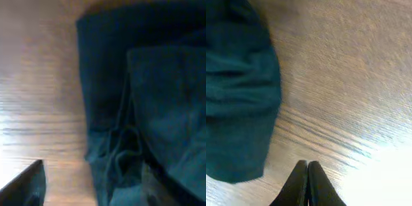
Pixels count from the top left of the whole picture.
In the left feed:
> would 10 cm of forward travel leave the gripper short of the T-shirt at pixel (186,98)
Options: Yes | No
No
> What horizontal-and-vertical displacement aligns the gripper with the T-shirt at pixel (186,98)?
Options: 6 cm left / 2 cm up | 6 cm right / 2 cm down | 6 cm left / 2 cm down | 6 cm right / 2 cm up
6 cm right / 2 cm up
